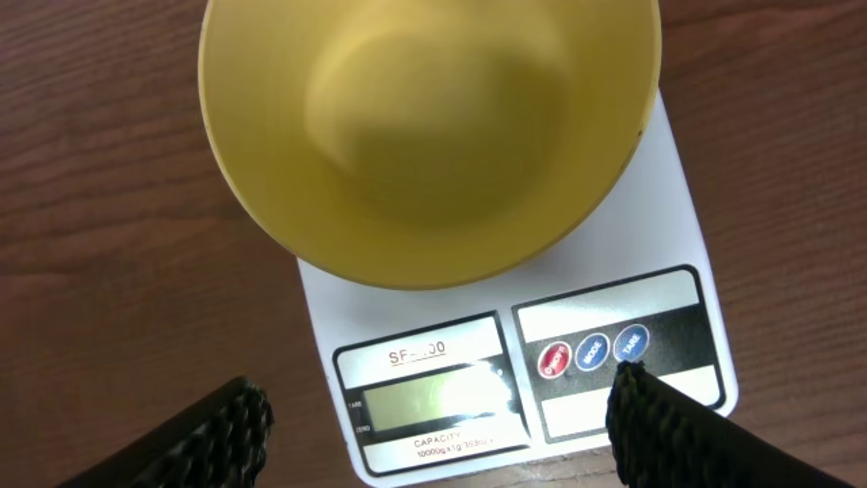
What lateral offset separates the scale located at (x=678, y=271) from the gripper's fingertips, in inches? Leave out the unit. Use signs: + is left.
-3.5
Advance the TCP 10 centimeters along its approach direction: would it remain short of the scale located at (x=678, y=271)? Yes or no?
No
